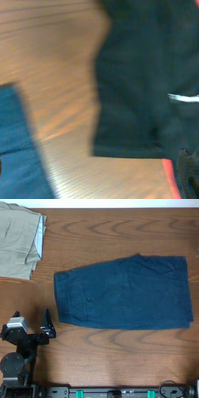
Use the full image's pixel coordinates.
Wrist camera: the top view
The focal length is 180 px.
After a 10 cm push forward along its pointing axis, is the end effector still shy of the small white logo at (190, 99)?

Yes

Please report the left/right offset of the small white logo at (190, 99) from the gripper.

Probably 18.9 cm to the right.

